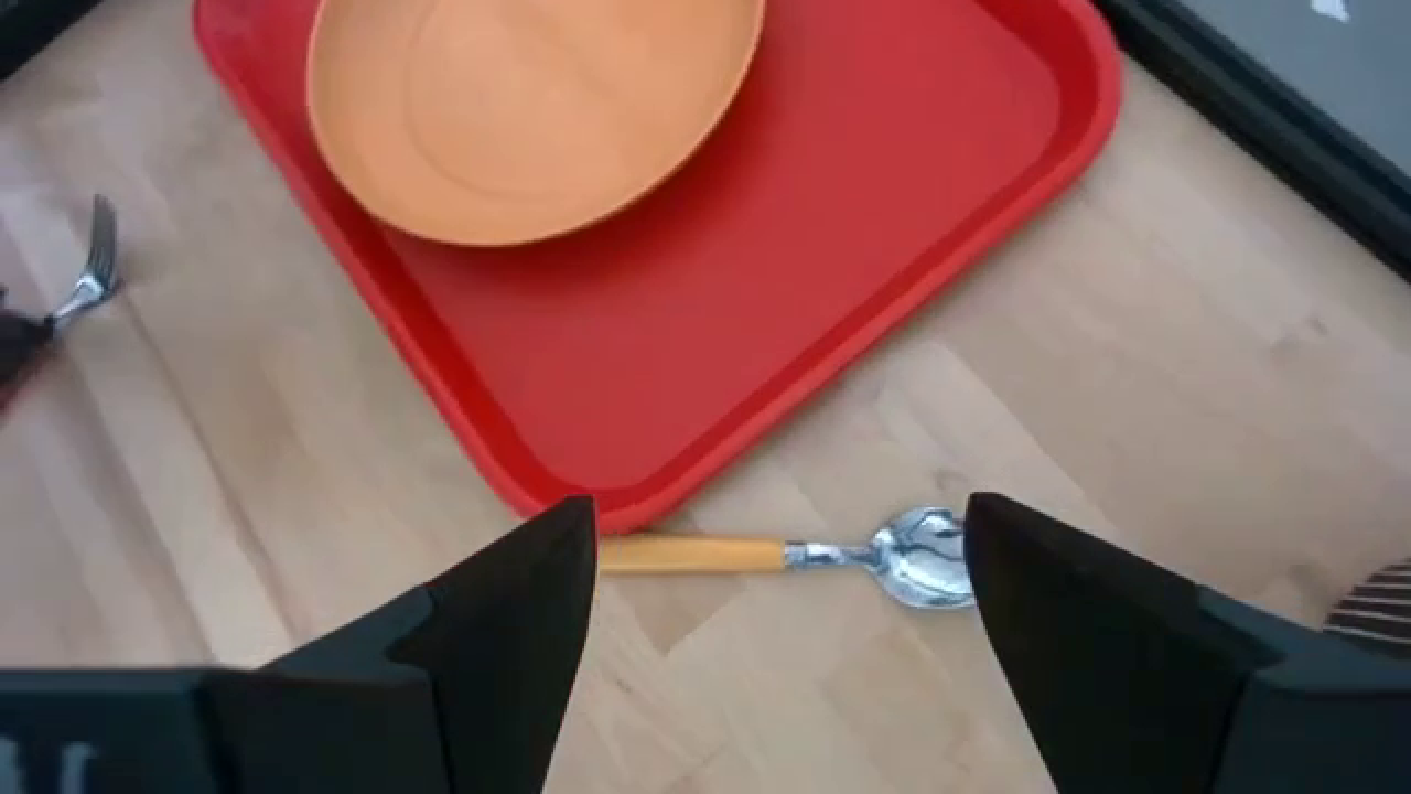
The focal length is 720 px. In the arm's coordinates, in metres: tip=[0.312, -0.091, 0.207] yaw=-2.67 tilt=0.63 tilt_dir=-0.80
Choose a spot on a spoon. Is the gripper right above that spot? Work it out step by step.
Spoon: pixel (838, 550)
Where the gripper would land: (832, 556)
Offset right in the picture ≈ 0.002 m
Offset up in the picture ≈ 0.002 m
Picture right, in the arm's axes = (cos(yaw), sin(yaw)) = (cos(-2.67), sin(-2.67)) = (-0.891, -0.454)
Picture up, in the arm's axes = (-sin(yaw), cos(yaw)) = (0.454, -0.891)
Move = offset right × picture right + offset up × picture up = 0.002 × (-0.891, -0.454) + 0.002 × (0.454, -0.891) = (-0.001, -0.003) m
New position = tip + move = (0.312, -0.091) + (-0.001, -0.003) = (0.311, -0.094) m
Distance to move = √((-0.001)² + (-0.003)²) = 0.003 m
Lined up (within 0.02 m)? 0.003 < 0.02, so yes
